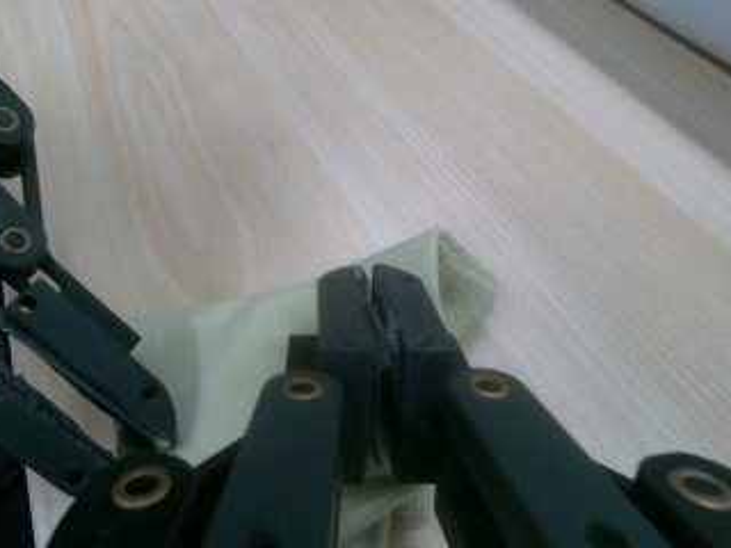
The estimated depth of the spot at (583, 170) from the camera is 0.161 m.
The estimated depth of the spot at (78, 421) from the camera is 0.125 m.
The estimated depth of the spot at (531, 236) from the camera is 0.149 m.
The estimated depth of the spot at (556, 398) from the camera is 0.125 m.
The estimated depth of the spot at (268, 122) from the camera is 0.179 m.
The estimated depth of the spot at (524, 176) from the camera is 0.160 m.
